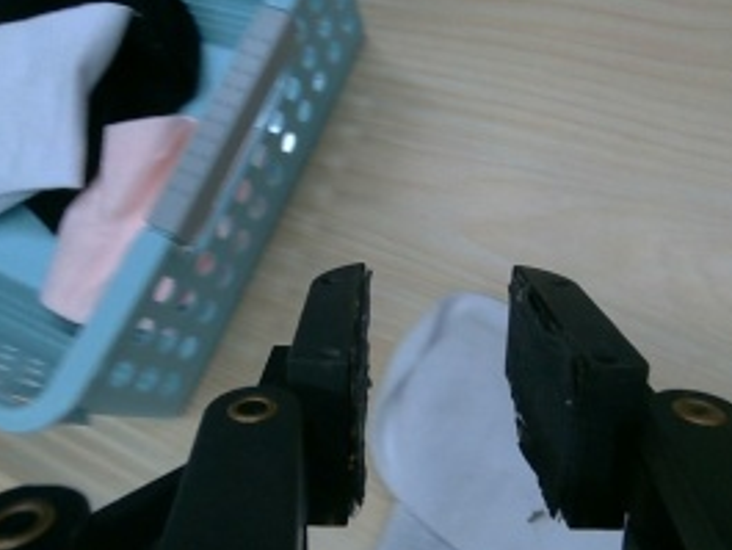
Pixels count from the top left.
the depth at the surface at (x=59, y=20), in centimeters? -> Its depth is about 26.8 centimeters.
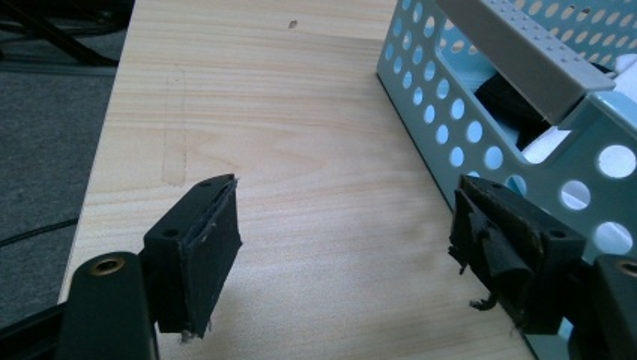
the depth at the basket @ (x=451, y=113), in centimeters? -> Its depth is about 15.8 centimeters.
